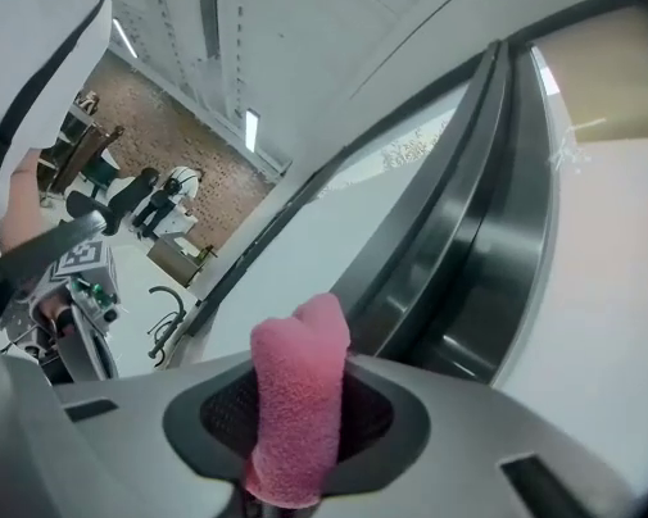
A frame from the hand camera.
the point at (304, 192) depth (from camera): 1.72 meters
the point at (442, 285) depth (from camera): 0.18 meters
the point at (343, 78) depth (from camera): 1.26 meters
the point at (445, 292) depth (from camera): 0.18 meters
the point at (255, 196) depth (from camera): 3.45 meters
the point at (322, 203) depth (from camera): 1.14 meters
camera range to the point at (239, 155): 3.21 meters
